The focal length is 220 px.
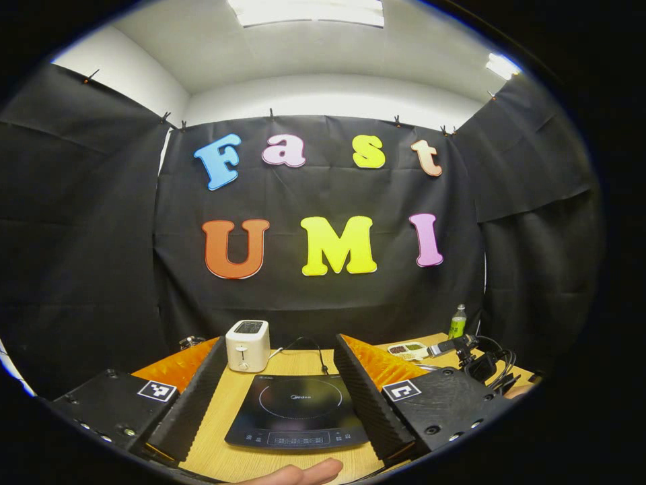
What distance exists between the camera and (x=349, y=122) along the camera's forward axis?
3.735 feet

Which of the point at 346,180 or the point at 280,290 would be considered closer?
the point at 280,290

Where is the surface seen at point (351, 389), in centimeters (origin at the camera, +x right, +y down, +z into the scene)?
(2.1, 9.3, 9.5)

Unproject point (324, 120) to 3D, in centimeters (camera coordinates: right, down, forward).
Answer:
(4.5, -84.0, 111.7)

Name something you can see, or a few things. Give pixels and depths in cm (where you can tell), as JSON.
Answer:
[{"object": "cooktop", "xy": [297, 421]}, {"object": "bottle", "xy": [457, 322], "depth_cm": 65.2}, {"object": "toaster", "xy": [245, 345], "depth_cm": 55.7}]

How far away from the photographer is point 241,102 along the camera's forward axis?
118.1 centimetres

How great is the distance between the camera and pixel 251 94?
1.21 m

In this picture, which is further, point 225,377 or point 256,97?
point 256,97

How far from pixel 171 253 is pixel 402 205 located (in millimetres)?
1191

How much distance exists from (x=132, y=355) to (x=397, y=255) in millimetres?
1358

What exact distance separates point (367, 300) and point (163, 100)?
1986 mm

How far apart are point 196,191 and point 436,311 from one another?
56.05 inches

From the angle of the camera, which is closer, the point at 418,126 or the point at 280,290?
the point at 280,290

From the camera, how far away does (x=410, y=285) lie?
3.224 feet

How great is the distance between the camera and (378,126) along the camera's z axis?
116.1cm

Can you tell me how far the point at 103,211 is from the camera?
20.73 inches

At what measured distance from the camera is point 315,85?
1.25 m

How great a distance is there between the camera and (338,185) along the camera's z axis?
105.0 cm
